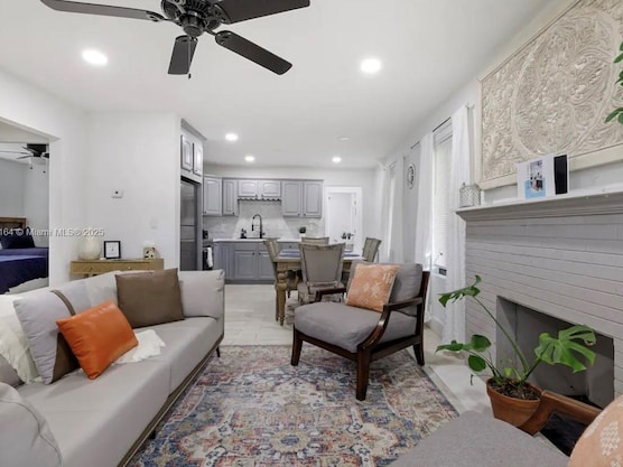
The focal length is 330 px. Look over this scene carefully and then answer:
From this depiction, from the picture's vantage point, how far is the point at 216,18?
1714 millimetres

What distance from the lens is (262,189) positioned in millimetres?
7118

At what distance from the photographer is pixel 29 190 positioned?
619cm

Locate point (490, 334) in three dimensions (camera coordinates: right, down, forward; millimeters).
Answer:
(1339, 754, 2380)

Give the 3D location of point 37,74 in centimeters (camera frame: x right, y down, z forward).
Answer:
(-250, -146, 309)

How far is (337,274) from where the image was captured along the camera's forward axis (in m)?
3.86

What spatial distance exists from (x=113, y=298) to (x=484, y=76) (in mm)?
3237

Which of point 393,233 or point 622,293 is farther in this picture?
point 393,233

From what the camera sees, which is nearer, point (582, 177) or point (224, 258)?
point (582, 177)

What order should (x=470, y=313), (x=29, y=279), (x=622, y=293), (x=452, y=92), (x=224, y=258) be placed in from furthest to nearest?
1. (x=224, y=258)
2. (x=29, y=279)
3. (x=452, y=92)
4. (x=470, y=313)
5. (x=622, y=293)

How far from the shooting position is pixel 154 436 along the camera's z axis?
5.99 ft

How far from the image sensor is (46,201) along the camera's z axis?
6.21m

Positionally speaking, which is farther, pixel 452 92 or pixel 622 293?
pixel 452 92

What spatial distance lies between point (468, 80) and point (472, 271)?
1.74m

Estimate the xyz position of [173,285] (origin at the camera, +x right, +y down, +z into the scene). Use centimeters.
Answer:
(-106, 40, 255)

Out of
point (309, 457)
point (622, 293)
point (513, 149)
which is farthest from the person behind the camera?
point (513, 149)

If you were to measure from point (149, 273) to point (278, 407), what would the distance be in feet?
4.49

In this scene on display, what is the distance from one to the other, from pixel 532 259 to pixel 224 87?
3.03 metres

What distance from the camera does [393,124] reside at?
14.1 ft

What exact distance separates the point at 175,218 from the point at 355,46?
2934 millimetres

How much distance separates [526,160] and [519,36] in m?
0.86

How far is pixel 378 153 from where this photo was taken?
5948mm

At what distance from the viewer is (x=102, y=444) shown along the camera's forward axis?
122 cm
